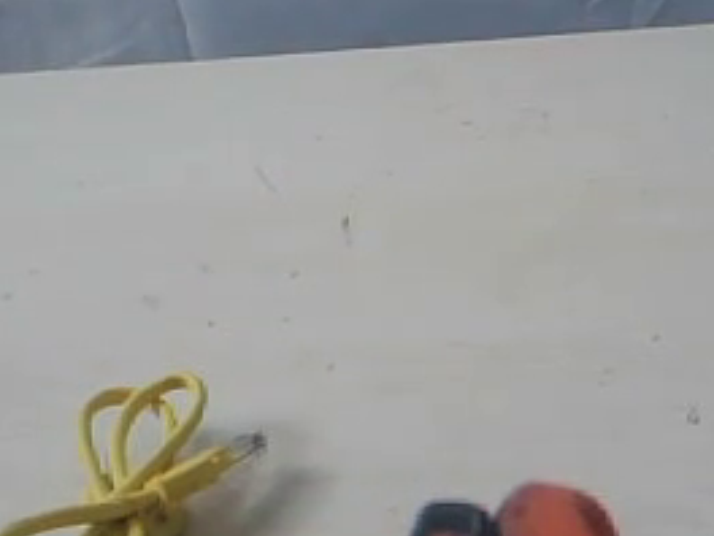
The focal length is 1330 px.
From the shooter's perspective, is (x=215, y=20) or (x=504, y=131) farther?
(x=215, y=20)

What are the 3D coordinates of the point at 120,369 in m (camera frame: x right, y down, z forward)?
(-0.082, 0.035, 0.482)

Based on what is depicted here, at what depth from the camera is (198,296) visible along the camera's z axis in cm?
51.7

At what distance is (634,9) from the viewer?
0.74 meters

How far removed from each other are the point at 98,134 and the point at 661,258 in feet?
0.95

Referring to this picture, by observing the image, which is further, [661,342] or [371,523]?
[661,342]

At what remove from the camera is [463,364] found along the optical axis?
17.99 inches

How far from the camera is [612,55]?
2.144ft

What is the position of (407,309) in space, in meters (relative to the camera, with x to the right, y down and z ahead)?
(0.018, 0.015, 0.489)

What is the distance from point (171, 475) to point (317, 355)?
0.10 m

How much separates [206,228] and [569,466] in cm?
21.5

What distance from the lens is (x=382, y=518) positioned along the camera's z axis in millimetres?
397

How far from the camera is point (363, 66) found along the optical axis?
682mm

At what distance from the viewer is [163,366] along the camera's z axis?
480 mm

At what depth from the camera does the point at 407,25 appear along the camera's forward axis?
0.76 meters

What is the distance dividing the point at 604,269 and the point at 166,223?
188 mm

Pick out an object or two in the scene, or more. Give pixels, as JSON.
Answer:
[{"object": "free clear plug", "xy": [236, 453]}]

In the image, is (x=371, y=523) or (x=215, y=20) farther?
(x=215, y=20)
